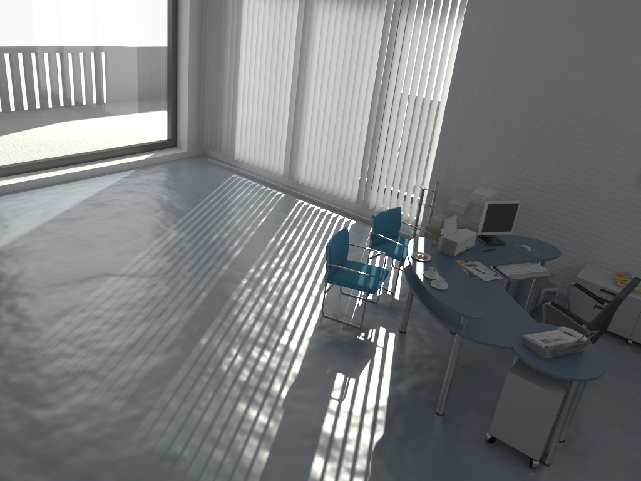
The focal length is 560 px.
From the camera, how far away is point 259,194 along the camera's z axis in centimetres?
782

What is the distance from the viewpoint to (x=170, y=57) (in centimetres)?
841

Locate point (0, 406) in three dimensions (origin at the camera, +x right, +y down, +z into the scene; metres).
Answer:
(-2.11, 1.09, 3.67)

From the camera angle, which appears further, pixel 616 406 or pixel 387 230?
pixel 387 230

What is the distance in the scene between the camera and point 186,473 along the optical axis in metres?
3.35

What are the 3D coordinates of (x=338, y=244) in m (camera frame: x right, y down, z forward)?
(0.17, 0.04, 5.12)

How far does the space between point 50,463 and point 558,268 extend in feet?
16.6

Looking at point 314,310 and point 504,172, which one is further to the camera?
point 504,172

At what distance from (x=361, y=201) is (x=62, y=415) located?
4.77 metres

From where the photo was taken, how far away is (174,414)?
3.78 meters

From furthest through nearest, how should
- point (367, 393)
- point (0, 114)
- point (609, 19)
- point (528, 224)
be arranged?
1. point (0, 114)
2. point (528, 224)
3. point (609, 19)
4. point (367, 393)

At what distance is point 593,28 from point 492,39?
0.96 meters

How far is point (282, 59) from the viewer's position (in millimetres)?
7529

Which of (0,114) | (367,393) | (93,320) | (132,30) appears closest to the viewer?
(367,393)

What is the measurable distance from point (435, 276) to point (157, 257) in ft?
10.0

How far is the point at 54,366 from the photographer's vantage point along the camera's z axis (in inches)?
160

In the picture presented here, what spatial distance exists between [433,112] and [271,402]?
4.01m

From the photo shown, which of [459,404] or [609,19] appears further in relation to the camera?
[609,19]

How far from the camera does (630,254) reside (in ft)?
18.0

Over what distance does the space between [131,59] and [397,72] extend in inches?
151

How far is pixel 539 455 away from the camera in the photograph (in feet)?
12.0

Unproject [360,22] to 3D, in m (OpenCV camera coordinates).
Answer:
(0.49, -2.66, 6.78)

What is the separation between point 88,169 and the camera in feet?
25.1
